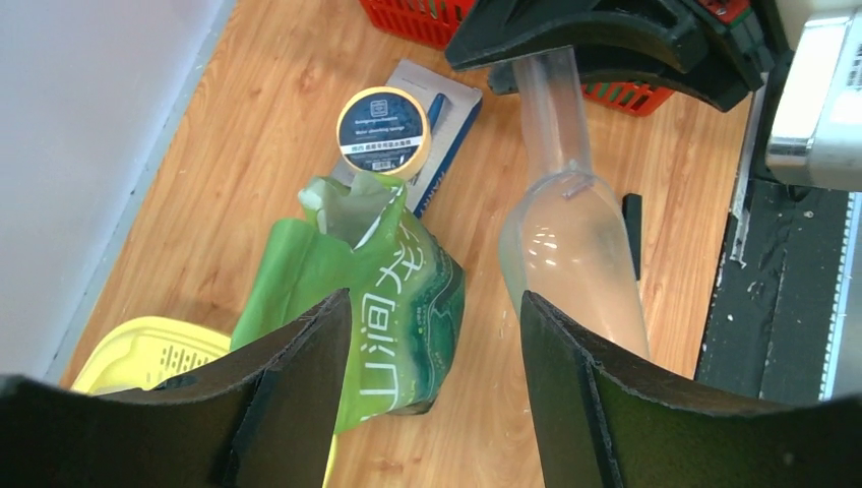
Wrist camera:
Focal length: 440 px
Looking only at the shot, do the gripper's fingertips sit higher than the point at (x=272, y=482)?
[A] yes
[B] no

A

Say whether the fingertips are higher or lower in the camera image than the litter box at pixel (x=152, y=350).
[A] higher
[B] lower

A

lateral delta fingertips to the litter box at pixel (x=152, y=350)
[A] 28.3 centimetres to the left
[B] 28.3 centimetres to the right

A

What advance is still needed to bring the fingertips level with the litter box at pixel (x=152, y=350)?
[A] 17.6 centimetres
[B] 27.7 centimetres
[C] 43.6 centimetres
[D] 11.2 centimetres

D

